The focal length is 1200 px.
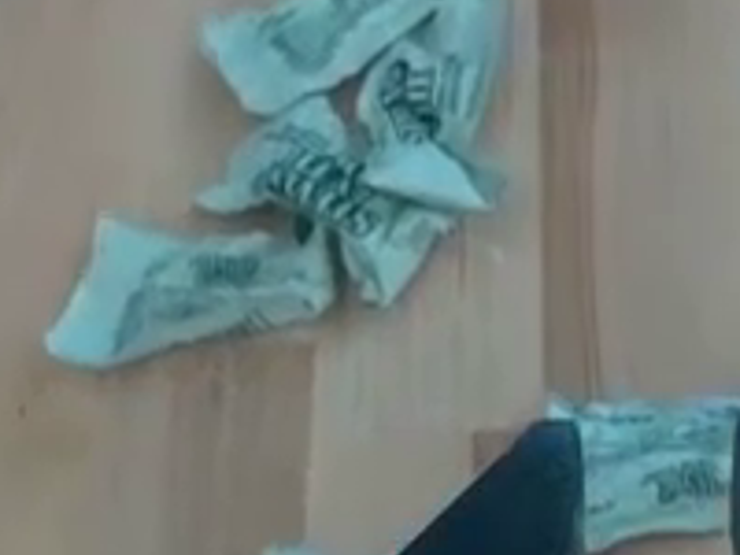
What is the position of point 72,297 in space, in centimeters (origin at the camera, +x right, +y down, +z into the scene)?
(-5.6, 0.4, 24.6)

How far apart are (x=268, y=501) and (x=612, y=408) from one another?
0.064 metres

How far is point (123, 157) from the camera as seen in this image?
0.264m

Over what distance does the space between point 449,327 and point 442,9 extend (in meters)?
0.070

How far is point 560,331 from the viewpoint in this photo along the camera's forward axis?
22.0 cm

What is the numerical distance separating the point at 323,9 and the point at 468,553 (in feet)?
0.644

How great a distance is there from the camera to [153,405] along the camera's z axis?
237 mm

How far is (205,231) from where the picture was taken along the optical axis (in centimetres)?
25.0

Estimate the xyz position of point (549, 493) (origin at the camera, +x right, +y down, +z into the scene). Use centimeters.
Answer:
(1.3, 1.6, 8.9)

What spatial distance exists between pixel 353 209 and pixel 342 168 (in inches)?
0.42

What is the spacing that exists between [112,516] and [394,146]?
0.279 ft

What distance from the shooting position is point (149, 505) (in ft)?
0.749

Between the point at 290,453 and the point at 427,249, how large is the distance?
0.151 feet

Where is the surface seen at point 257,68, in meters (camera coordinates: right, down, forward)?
(-0.022, -0.043, 0.257)

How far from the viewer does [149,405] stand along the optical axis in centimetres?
23.7

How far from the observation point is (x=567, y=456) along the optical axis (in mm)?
97

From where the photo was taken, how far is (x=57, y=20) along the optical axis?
285mm

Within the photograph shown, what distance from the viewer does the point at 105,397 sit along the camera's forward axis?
0.241m
